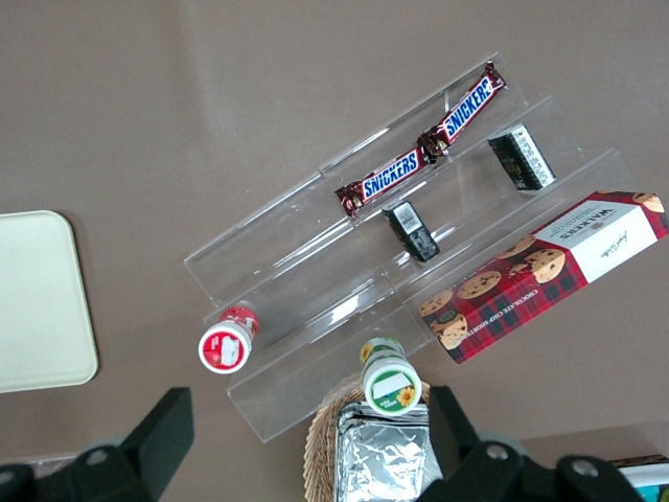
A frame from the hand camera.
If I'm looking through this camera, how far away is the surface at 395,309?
approx. 0.474m
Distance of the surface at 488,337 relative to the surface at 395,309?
approx. 0.110m
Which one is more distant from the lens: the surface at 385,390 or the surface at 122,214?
the surface at 122,214
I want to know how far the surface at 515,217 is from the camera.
approx. 0.573m
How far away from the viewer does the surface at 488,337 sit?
approx. 0.399m
